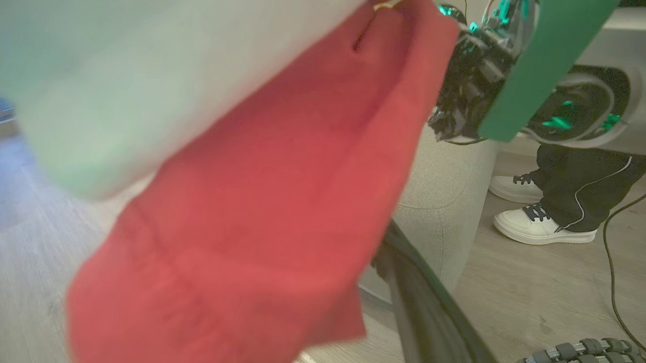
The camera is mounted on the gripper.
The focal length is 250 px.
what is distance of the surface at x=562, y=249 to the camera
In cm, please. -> 69.0 cm.
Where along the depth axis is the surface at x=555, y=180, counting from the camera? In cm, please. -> 67.5 cm.
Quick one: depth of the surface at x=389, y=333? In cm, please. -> 54.2 cm.
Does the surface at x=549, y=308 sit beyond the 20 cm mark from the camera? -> Yes.
